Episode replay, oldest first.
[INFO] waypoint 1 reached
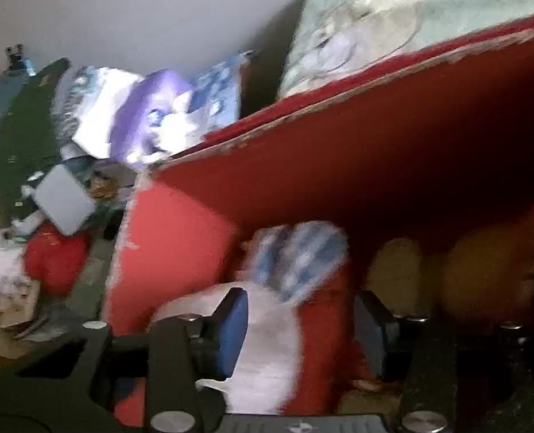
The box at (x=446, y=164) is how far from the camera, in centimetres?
19.9

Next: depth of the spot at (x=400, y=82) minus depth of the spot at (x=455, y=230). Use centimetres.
-5.6

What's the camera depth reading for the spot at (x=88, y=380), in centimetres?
6.7

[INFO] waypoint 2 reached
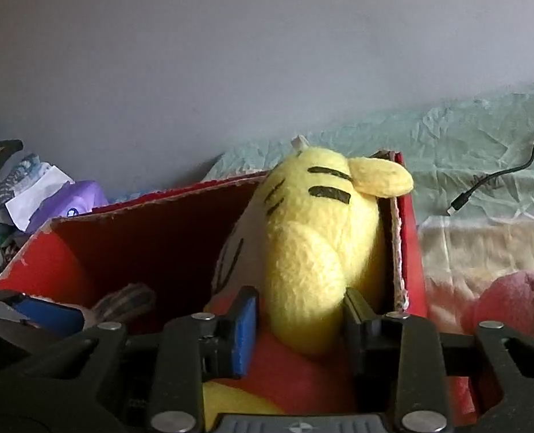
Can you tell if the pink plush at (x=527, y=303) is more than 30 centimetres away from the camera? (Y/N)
N

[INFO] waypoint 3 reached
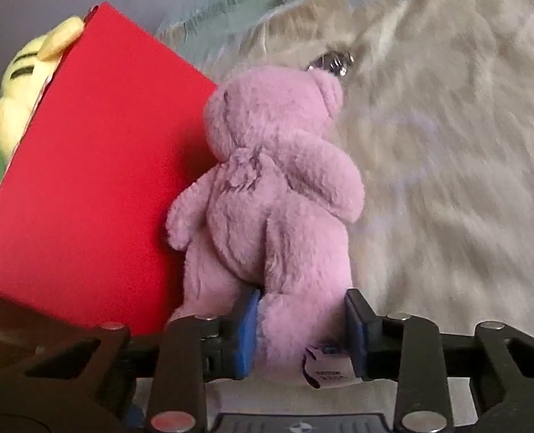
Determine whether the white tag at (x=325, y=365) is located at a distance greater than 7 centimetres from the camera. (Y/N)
Y

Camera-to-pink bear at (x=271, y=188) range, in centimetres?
17.3

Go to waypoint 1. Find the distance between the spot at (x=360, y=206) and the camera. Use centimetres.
24.9

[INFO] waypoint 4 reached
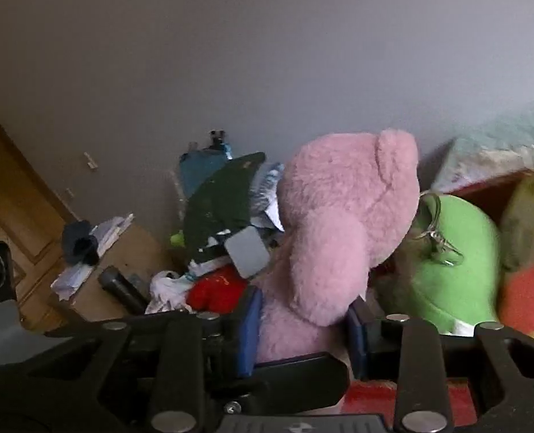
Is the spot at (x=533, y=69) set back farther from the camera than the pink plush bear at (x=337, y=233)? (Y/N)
Y

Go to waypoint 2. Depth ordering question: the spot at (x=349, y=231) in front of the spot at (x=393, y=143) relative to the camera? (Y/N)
Y

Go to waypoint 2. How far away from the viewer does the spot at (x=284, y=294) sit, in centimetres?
12.4

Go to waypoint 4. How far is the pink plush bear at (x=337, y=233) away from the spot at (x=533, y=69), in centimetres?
62.4

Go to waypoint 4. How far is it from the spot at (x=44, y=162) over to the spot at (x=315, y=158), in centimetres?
246.6

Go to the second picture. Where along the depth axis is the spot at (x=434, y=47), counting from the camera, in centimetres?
53.9

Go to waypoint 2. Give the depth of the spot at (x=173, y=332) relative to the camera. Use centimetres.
8.8

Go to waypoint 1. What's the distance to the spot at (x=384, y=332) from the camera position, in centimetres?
9.7

